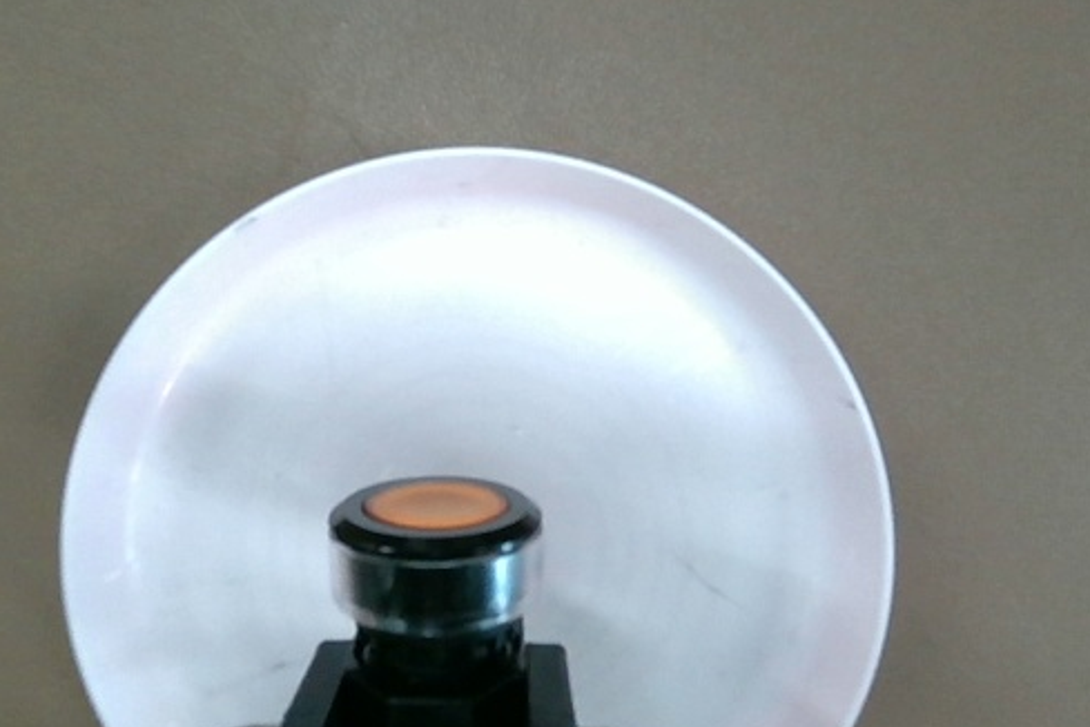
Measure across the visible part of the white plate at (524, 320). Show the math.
Actual size ≈ 17.8 cm
Opposite edges: (72, 465), (884, 470)
Size in pixels = sqrt((884 - 72)^2 + (470 - 465)^2) = 812 px
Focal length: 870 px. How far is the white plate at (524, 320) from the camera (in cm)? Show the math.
Depth = focal length * actual size / size in pixels = 870 * 17.8 / 812 = 19.1 cm
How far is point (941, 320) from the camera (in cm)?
20.4
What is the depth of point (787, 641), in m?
0.202
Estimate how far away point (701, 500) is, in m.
0.202
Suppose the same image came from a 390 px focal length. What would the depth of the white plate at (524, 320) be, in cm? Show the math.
Depth = focal length * actual size / size in pixels = 390 * 17.8 / 812 = 8.5 cm
